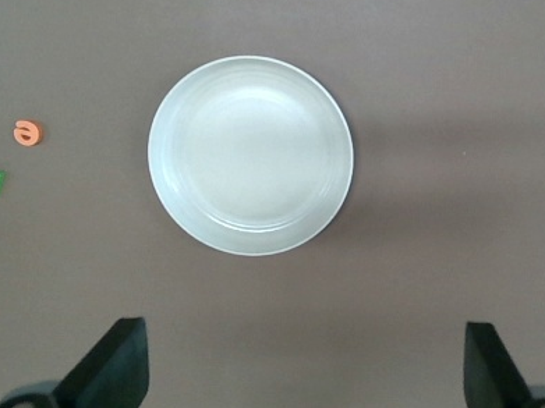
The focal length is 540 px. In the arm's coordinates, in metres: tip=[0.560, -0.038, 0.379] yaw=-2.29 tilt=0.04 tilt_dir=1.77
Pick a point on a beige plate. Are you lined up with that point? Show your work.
Beige plate: at (248, 156)
Where the gripper would land: (341, 142)
Offset right in the image ≈ -0.094 m
Offset up in the image ≈ -0.016 m
Image right, in the arm's axes = (cos(yaw), sin(yaw)) = (cos(-2.29), sin(-2.29)) = (-0.659, -0.752)
Image up, in the arm's axes = (-sin(yaw), cos(yaw)) = (0.752, -0.659)
Move = offset right × image right + offset up × image up = -0.094 × (-0.659, -0.752) + (-0.016) × (0.752, -0.659) = (0.050, 0.081) m
Goal = tip + move = (0.560, -0.038) + (0.050, 0.081) = (0.610, 0.043) m
Distance to move = √(0.050² + 0.081²) = 0.095 m
Lined up (within 0.02 m)? 0.095 ≥ 0.02, so no
